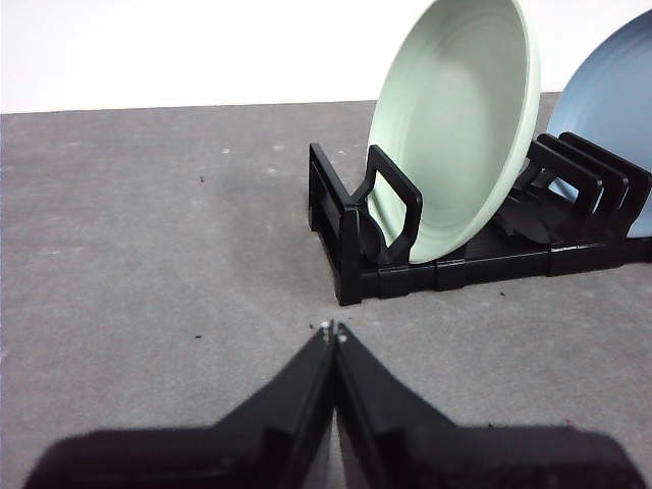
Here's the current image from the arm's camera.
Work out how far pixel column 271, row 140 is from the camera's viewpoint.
about 59.4 cm
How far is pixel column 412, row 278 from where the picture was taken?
about 33.3 cm
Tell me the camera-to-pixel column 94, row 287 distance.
about 33.3 cm
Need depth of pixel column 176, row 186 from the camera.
about 47.4 cm
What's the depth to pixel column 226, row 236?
about 39.7 cm
